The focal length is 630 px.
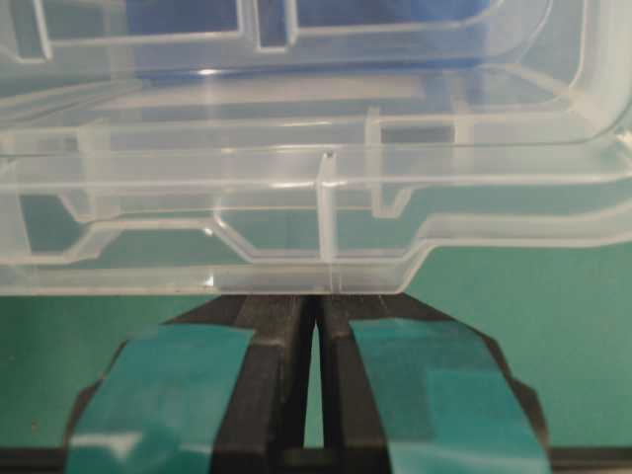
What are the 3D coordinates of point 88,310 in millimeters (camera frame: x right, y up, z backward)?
(-122, -44, -354)

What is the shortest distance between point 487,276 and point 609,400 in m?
0.094

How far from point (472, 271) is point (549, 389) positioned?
7.8 cm

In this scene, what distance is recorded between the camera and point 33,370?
36.7cm

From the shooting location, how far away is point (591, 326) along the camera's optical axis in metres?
0.319

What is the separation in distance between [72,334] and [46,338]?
0.053ft

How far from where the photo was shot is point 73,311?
355 millimetres

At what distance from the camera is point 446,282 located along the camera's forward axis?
12.70 inches

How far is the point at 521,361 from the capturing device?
1.078 feet

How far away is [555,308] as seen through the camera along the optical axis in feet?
1.045

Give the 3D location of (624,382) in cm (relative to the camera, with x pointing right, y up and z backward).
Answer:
(16.6, -7.8, -32.4)

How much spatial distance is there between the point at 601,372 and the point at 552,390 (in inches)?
1.04

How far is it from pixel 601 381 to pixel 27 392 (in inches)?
12.72

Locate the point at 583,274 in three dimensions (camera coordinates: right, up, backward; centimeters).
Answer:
(13.9, -2.1, -31.2)

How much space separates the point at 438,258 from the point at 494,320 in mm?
44

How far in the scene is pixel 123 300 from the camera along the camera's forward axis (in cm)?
34.8

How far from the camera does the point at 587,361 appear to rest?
0.324 m

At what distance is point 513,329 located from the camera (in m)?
0.325
